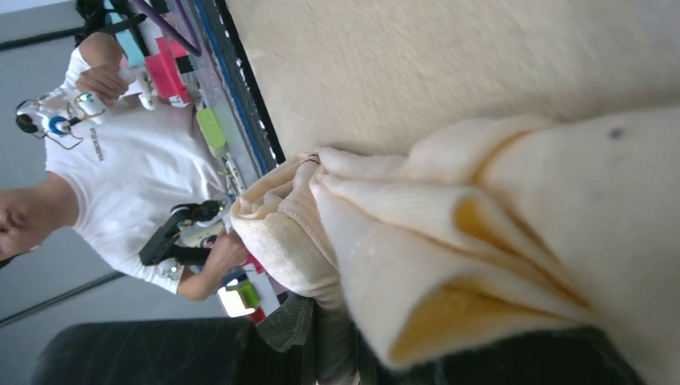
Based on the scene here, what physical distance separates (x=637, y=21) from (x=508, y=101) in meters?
0.017

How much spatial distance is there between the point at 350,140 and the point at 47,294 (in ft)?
10.542

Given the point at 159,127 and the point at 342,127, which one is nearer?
the point at 342,127

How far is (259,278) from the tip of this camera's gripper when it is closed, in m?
2.331

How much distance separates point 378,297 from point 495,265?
22mm

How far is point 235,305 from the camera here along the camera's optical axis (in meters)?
2.546

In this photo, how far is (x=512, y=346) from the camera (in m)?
0.032

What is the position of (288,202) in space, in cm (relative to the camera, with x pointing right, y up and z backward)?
(-1.9, -0.2, -11.3)

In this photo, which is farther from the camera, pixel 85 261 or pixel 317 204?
pixel 85 261

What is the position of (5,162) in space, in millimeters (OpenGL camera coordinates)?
(-2081, 211, -2101)

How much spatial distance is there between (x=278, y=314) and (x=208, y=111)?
0.594m

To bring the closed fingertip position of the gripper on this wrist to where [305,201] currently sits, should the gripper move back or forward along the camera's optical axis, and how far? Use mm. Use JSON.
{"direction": "back", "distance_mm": 36}

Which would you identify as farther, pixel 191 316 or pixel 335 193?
pixel 191 316

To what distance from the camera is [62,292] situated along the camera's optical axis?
2.457 metres

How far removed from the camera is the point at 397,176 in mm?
77

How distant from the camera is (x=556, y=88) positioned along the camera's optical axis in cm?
4.0

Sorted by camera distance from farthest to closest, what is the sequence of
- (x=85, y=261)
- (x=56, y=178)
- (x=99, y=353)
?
(x=85, y=261), (x=56, y=178), (x=99, y=353)

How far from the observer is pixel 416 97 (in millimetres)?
67

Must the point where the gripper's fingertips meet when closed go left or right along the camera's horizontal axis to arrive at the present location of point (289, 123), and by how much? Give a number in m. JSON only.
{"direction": "left", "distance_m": 0.026}

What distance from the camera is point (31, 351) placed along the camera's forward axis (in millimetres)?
2451

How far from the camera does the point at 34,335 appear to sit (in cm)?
244.1

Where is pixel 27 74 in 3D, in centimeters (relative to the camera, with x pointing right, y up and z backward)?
(-195.4, 74.8, -211.1)

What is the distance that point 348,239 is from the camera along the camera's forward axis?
8.0cm

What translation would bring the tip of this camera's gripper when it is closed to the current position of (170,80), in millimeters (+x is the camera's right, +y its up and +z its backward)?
(-457, 340, -756)

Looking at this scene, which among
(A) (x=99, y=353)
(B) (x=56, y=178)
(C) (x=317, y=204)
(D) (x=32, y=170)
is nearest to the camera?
(A) (x=99, y=353)

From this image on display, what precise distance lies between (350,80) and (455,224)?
0.050 meters

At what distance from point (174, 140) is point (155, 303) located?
2.087m
